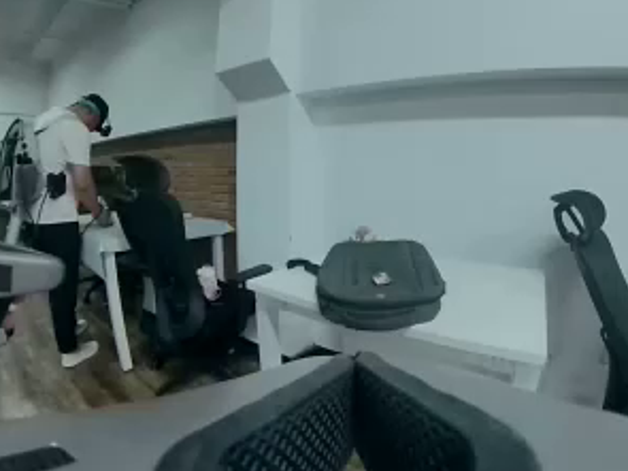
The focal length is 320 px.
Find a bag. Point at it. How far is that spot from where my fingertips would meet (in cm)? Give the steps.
Where the fingertips would meet: pixel (342, 345), depth ≈ 10.7 cm
Bag: pixel (399, 282), depth ≈ 82.4 cm
Ahead = object depth - fingertip depth = 82.4 - 10.7 = 71.7 cm
Right of the fingertips ≈ 10.4 cm
Down from the fingertips ≈ 17.8 cm
Straight-line distance = √(ahead² + right² + down²) = √(71.7² + 10.4² + 17.8²) = 74.6 cm
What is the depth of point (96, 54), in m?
2.831
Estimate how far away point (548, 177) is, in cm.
117.4
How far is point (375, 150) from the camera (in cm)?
152.4
